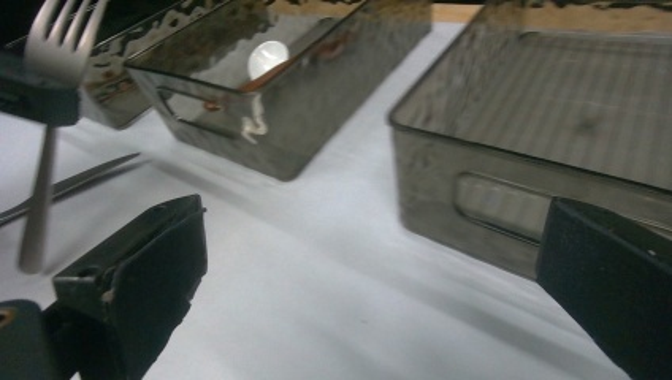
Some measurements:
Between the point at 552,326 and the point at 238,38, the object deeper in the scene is the point at 238,38.
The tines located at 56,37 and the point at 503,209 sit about 0.225 metres from each other.
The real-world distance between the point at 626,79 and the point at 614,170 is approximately 0.101 metres.
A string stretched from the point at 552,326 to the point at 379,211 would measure 0.106 metres.
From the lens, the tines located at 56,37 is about 0.167 metres away.
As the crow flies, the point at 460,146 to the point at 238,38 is 0.296 metres.
